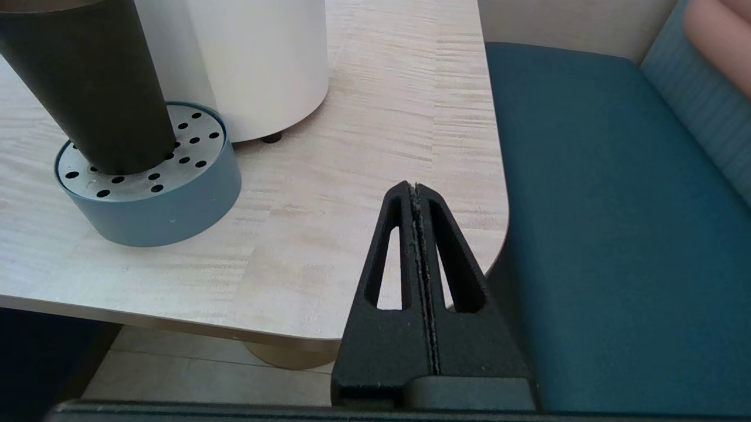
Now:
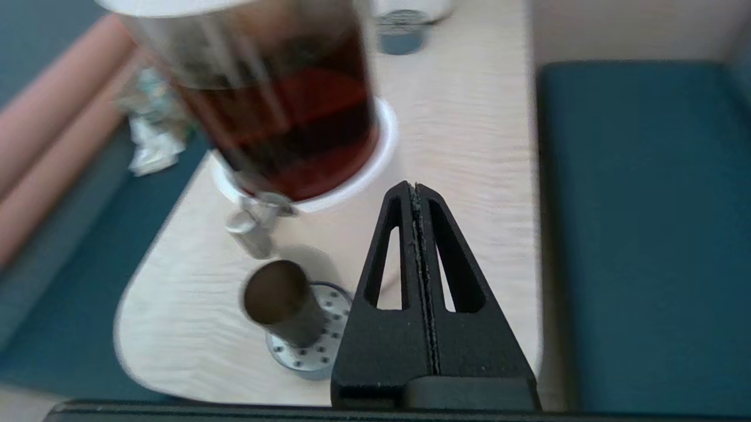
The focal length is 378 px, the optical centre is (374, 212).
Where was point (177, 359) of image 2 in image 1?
out of view
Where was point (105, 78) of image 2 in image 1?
out of view
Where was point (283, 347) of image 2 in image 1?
[80, 171]
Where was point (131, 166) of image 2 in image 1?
out of view
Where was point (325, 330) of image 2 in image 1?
[168, 157]
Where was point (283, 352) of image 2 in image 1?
[77, 177]
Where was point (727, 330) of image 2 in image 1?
[678, 280]
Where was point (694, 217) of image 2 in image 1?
[632, 177]
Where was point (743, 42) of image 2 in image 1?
[653, 44]
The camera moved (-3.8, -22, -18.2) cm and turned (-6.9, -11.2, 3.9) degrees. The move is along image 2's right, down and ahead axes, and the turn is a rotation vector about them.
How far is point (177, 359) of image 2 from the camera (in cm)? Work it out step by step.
Same point in image 1: out of view, so can't triangulate
Estimated depth ~ 55.2 cm
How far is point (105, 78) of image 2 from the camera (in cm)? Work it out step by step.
Same point in image 1: out of view, so can't triangulate
Estimated depth ~ 125.9 cm
